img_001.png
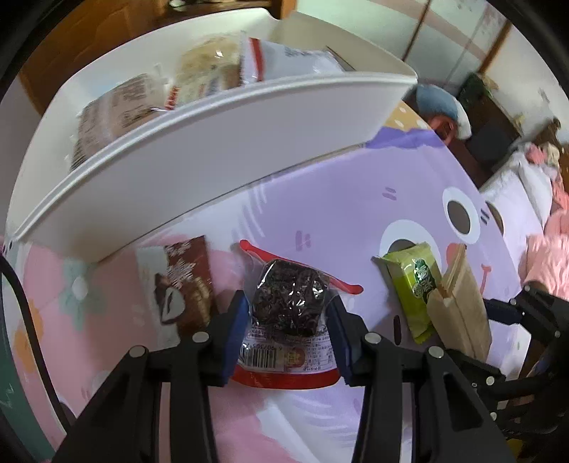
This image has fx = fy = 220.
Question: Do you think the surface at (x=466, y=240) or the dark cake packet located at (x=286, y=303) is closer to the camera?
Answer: The dark cake packet located at (x=286, y=303) is nearer the lens.

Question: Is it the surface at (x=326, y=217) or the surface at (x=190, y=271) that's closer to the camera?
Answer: Should be the surface at (x=190, y=271).

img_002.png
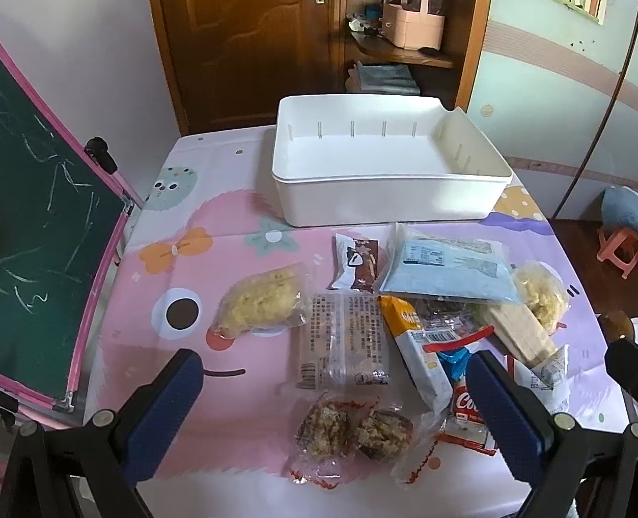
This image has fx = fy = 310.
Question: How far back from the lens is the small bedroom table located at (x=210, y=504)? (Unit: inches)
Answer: 8.1 inches, roughly.

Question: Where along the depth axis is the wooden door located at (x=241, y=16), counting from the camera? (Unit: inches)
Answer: 43.3 inches or so.

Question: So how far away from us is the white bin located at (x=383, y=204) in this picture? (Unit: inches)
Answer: 14.8 inches.

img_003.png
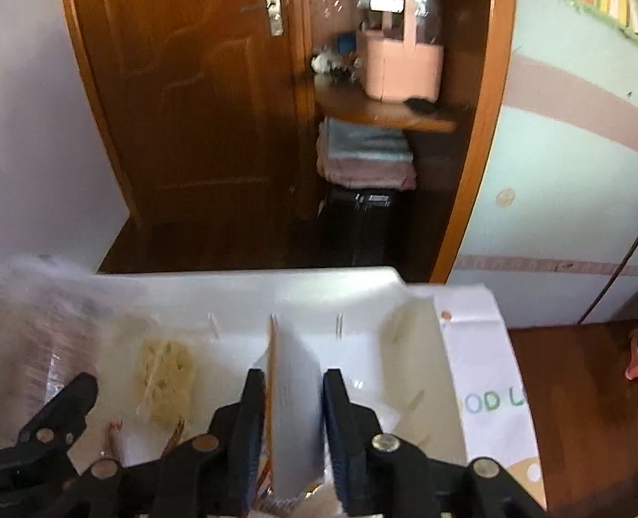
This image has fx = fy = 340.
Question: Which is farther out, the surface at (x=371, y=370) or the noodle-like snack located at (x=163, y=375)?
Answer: the surface at (x=371, y=370)

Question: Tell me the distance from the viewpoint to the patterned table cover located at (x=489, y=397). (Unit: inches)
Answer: It's 10.4 inches away.

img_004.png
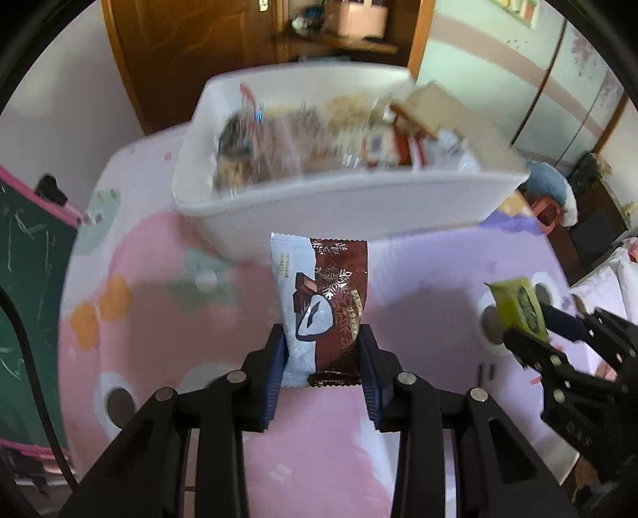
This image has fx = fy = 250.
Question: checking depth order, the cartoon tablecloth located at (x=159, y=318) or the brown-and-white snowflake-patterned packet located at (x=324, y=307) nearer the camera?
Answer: The brown-and-white snowflake-patterned packet is closer.

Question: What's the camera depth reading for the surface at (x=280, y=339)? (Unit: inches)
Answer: It's about 4.1 inches away.

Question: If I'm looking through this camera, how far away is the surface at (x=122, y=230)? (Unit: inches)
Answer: About 8.7 inches from the camera.

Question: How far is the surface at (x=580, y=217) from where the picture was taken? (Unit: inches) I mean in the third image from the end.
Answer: Looks like 51.6 inches.

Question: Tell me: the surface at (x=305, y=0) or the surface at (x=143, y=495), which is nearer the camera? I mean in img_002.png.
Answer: The surface at (x=143, y=495) is closest.

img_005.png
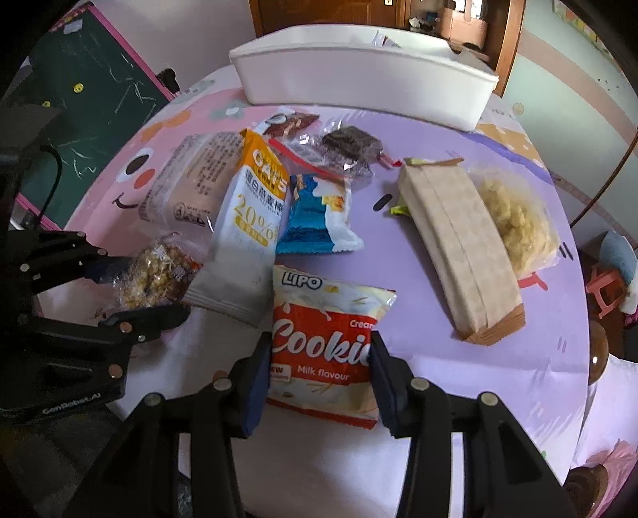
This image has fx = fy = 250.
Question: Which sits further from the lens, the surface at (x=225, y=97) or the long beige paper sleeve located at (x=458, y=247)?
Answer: the surface at (x=225, y=97)

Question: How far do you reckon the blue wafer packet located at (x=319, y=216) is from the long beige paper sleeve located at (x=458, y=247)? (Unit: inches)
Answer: About 3.3 inches apart.

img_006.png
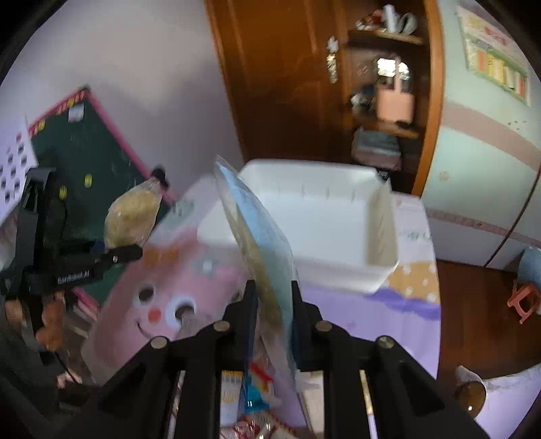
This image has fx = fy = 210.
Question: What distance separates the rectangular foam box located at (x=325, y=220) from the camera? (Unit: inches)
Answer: I'd say 16.7 inches.

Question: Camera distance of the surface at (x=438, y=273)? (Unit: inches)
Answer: 35.8 inches from the camera.

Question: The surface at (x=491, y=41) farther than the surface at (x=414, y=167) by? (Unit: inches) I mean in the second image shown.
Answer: The surface at (x=491, y=41) sits 7.6 inches further back.

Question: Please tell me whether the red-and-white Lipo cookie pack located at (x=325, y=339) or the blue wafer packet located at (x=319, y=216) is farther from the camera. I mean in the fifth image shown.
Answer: My answer is the blue wafer packet.

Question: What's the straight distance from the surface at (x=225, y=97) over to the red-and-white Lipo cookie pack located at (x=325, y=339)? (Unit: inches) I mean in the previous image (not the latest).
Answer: Close to 15.4 inches.

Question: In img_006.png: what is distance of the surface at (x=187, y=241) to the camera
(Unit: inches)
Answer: Somewhere near 17.5 inches.

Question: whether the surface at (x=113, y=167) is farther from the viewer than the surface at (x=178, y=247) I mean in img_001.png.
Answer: No.

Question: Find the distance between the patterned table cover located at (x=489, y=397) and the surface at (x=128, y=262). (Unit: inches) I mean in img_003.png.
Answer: Around 58.1 inches.

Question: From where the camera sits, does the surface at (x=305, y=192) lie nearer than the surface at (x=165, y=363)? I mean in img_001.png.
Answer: No.

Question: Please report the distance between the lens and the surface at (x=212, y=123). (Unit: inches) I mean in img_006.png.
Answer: 49.9 inches.

